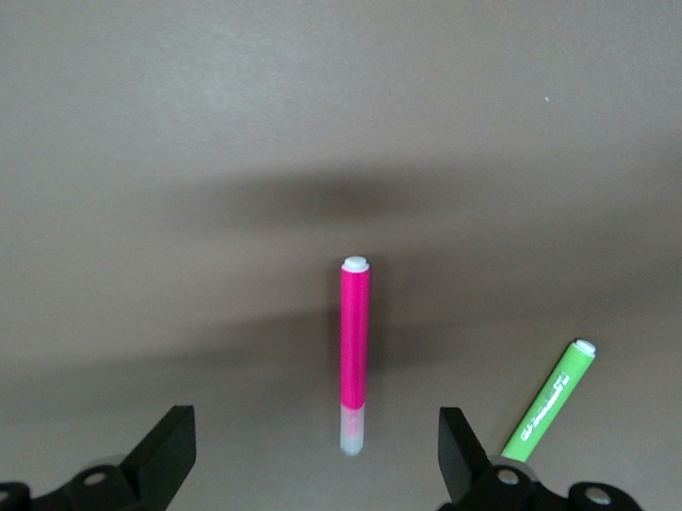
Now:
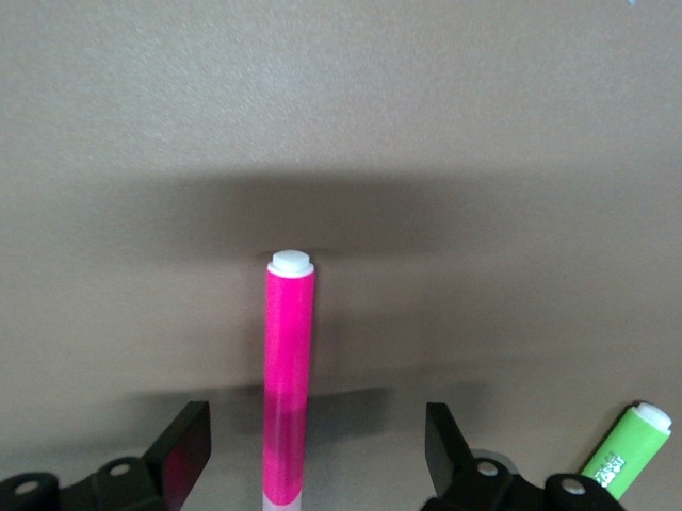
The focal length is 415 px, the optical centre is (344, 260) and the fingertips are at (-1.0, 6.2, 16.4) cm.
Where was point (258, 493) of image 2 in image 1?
[336, 402]
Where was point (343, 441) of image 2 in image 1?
[389, 370]
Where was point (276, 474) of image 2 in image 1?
[349, 389]
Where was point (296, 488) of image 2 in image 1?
[362, 400]
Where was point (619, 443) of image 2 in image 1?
[565, 367]
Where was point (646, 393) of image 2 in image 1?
[581, 332]
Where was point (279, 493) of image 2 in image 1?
[352, 402]
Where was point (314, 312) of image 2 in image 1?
[370, 294]
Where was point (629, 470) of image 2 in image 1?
[570, 382]
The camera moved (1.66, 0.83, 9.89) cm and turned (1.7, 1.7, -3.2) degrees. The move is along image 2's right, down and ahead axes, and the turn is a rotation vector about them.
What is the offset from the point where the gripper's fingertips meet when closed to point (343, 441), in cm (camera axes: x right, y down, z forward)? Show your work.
Match in image 1: (389, 370)
Lens distortion: small
Without the rotation = (389, 370) rotated by (-1.7, -1.7, 3.2) degrees = (370, 385)
Shift in y = 385 − 441 = -56 px
Pixels from centre = 385 − 260 = 125 px
Depth = (focal length × move down − pixels from centre × move ahead) / shift = (415 × 0.83 − 125 × 9.89) / (-56) = (344.45 − 1236.25) / (-56) = -891.8 / (-56) = 15.9 cm
Right of the camera = (x − centre x) × depth / focal length = (343 − 344) × 15.9 / 415 = 0.0 cm
Down from the camera = (y − centre y) × depth / focal length = (441 − 260) × 15.9 / 415 = 6.9 cm
From the fingertips = (right, down, depth) − fingertips = (0.0, 6.9, 15.9) − (-1.0, 6.2, 16.4) = (1.0, 0.7, -0.5) cm
Between the fingers? yes
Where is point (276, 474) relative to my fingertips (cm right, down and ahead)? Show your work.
Match in image 1: (349, 389)
Lens distortion: small
Without the rotation = (349, 389) rotated by (-1.7, -1.7, 3.2) degrees = (329, 402)
Shift in y = 402 − 474 = -72 px
Pixels from centre = 402 − 260 = 142 px
Depth = (focal length × move down − pixels from centre × move ahead) / shift = (415 × 0.83 − 142 × 9.89) / (-72) = (344.45 − 1404.38) / (-72) = -1059.93 / (-72) = 14.7 cm
Right of the camera = (x − centre x) × depth / focal length = (276 − 344) × 14.7 / 415 = -2.4 cm
Down from the camera = (y − centre y) × depth / focal length = (474 − 260) × 14.7 / 415 = 7.6 cm
From the fingertips = (right, down, depth) − fingertips = (-2.4, 7.6, 14.7) − (-1.0, 6.2, 16.4) = (-1.4, 1.4, -1.7) cm
Between the fingers? maybe
